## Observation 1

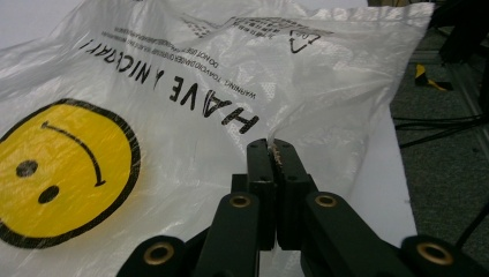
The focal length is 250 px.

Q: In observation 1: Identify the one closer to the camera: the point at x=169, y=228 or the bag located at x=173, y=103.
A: point at x=169, y=228
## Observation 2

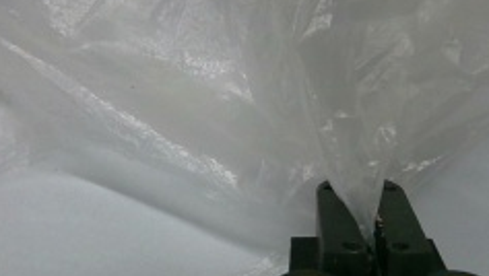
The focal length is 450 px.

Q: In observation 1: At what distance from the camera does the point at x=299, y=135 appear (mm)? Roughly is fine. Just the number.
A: 139
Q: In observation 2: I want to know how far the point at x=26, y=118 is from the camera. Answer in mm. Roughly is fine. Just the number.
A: 175
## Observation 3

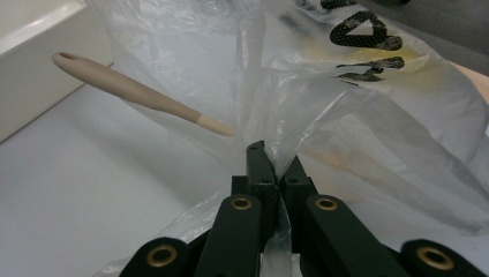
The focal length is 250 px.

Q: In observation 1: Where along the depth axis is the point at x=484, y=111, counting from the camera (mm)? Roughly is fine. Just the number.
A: 908
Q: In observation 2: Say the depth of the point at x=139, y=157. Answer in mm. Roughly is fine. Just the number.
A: 158
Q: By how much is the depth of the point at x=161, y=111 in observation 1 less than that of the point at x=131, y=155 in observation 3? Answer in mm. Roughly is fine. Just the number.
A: 118
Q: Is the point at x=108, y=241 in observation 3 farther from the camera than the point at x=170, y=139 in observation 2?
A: yes
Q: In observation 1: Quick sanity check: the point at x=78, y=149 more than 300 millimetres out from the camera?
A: no
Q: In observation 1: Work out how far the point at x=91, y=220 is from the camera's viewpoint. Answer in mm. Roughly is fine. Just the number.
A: 128
